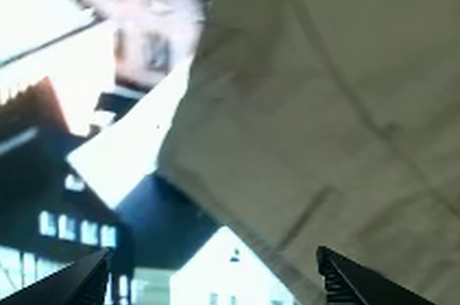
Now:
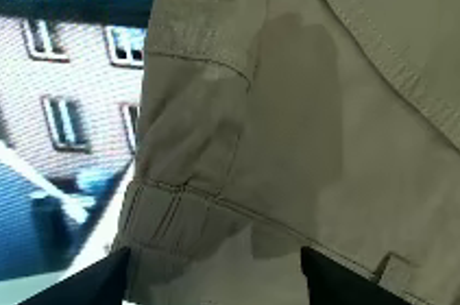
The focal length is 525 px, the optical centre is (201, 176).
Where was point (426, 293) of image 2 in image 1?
[345, 222]
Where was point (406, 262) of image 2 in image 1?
[337, 197]
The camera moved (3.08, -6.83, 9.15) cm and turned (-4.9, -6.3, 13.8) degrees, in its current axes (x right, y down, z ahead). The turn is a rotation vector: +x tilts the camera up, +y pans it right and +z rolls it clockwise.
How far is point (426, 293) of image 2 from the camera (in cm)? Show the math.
Match in image 1: (345, 222)
Lens distortion: small
Without the rotation = (345, 222) rotated by (4.9, 6.3, -13.8) degrees = (410, 134)
Disparity in y = 134 − 293 = -159 px
Pixels from centre = 134 − 176 = -42 px
Depth = (focal length × move down − pixels from centre × move ahead) ÷ disparity = (525 × (-6.83) − (-42) × 9.15) ÷ (-159) = (-3585.75 − (-384.3)) ÷ (-159) = -3201.45 ÷ (-159) = 20.1 cm
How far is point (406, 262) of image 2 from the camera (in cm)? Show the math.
Match in image 1: (337, 197)
Lens distortion: small
Without the rotation = (337, 197) rotated by (4.9, 6.3, -13.8) degrees = (396, 111)
Disparity in y = 111 − 262 = -151 px
Pixels from centre = 111 − 176 = -65 px
Depth = (focal length × move down − pixels from centre × move ahead) ÷ disparity = (525 × (-6.83) − (-65) × 9.15) ÷ (-151) = (-3585.75 − (-594.75)) ÷ (-151) = -2991 ÷ (-151) = 19.8 cm
